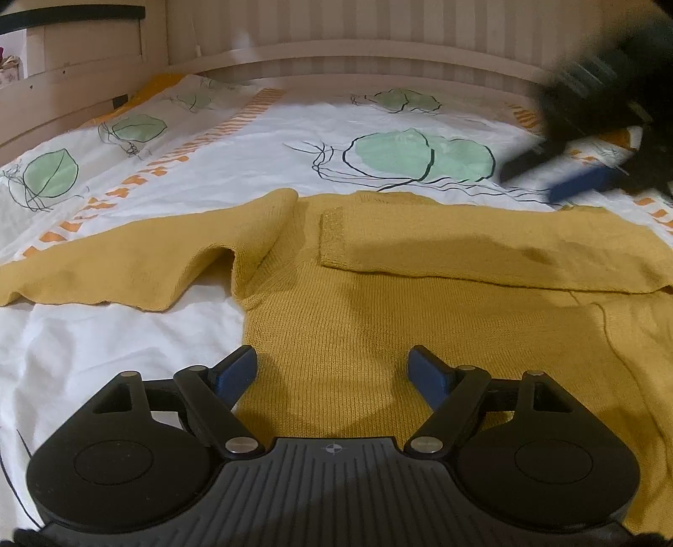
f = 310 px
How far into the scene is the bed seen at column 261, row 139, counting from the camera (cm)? I'd estimate 51.1 cm.
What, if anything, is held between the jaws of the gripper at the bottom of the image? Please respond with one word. Nothing
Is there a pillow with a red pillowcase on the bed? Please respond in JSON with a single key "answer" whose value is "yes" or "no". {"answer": "no"}
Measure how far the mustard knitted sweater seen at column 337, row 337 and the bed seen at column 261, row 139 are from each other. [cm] Around 48.1 cm.
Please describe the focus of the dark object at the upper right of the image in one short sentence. The dark object at the upper right is noticeably blurred.
